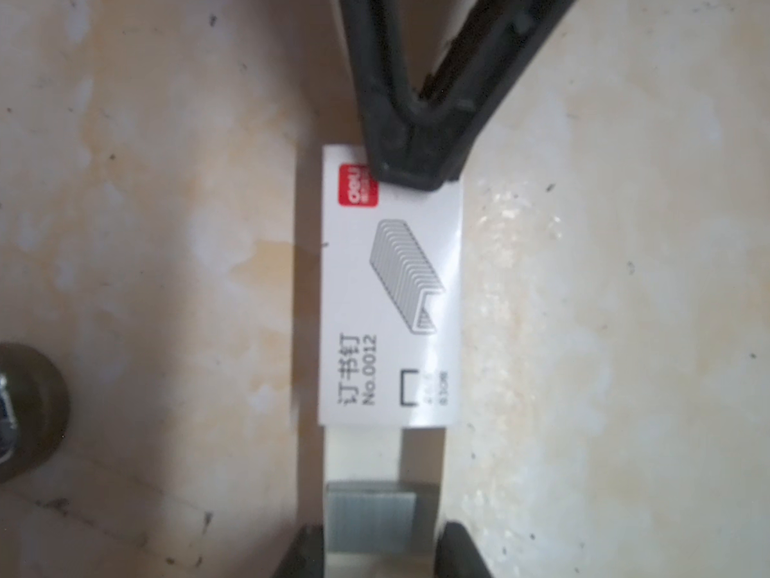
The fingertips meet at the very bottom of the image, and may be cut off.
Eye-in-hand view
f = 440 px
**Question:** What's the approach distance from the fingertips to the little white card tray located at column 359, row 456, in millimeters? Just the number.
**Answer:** 7

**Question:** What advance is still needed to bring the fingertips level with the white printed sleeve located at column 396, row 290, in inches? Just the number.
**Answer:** 0.7

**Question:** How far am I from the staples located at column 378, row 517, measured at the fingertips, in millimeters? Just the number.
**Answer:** 11

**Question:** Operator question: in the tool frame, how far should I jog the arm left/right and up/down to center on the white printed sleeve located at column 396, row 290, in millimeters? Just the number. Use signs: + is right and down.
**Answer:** [4, -50]

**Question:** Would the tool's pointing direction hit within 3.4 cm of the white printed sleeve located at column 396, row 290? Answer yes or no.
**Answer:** no

